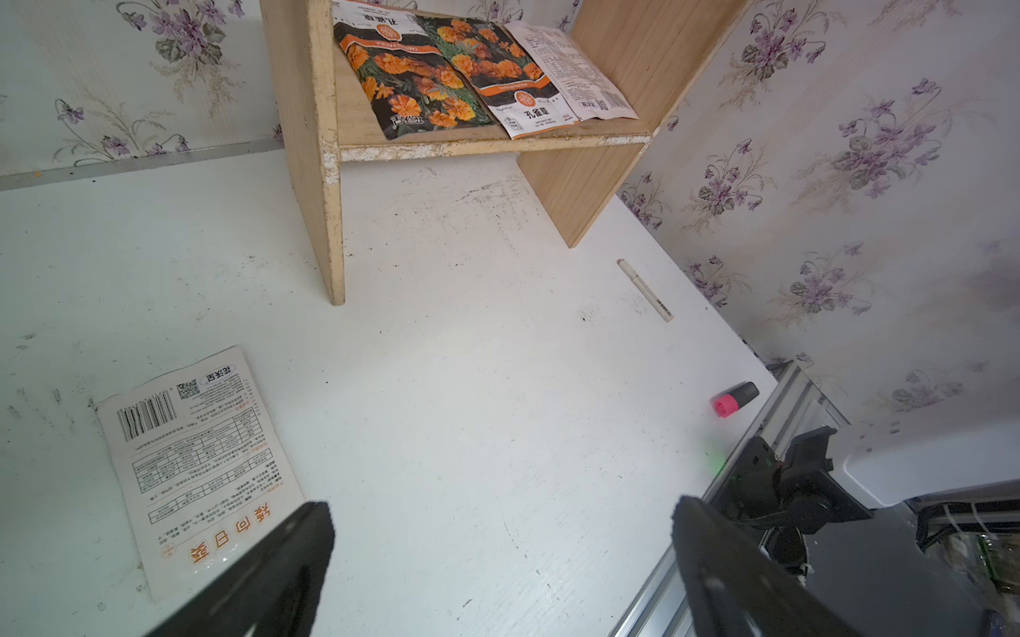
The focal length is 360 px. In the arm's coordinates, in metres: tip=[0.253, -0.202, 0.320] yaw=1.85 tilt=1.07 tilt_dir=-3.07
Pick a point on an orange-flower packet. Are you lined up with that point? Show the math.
Orange-flower packet: pixel (419, 94)
Spot straight below the gripper: (393, 546)
Error right in the picture ≈ -0.048 m (measured in the arm's xy plane; from this camera angle, the point appears right of the landing spot)
Error up in the picture ≈ 0.313 m
Picture right, in the arm's axes = (cos(yaw), sin(yaw)) = (cos(1.85), sin(1.85)) = (-0.276, 0.961)
Picture up, in the arm's axes = (-sin(yaw), cos(yaw)) = (-0.961, -0.276)
Move = error right × picture right + error up × picture up = -0.048 × (-0.276, 0.961) + 0.313 × (-0.961, -0.276) = (-0.288, -0.133) m
Goal = tip + move = (0.253, -0.202) + (-0.288, -0.133) = (-0.035, -0.335) m
Length of the move = √((-0.288)² + (-0.133)²) = 0.317 m
Lined up (within 0.02 m)? 0.317 ≥ 0.02, so no
